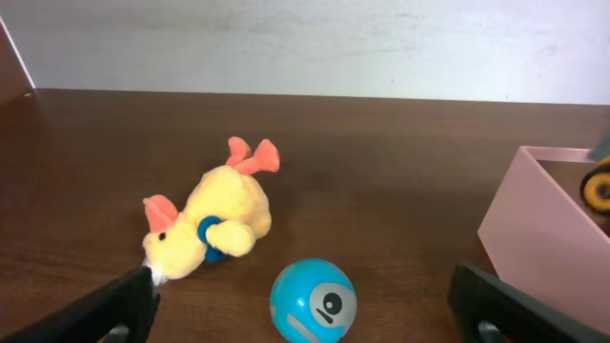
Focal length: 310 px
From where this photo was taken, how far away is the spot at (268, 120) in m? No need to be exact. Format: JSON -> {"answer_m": 0.51}
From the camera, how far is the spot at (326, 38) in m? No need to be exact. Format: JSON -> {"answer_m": 0.54}
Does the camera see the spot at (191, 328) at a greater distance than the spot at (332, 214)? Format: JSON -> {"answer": false}
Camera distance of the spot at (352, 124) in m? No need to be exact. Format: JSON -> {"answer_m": 0.50}
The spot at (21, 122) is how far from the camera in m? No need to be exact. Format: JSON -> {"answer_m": 0.49}
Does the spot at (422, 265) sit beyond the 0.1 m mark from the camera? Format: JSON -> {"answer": true}
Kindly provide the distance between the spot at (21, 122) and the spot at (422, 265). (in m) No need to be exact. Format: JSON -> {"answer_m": 0.62}
